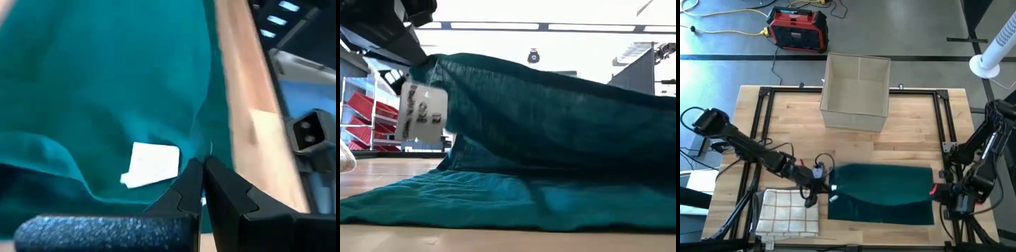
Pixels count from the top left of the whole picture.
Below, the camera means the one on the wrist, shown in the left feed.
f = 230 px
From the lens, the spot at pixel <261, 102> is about 31 centimeters away.
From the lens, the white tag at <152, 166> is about 21 centimeters away.
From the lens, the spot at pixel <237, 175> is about 8 centimeters away.
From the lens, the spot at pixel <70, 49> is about 24 centimeters away.
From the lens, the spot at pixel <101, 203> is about 18 centimeters away.
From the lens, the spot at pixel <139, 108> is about 24 centimeters away.
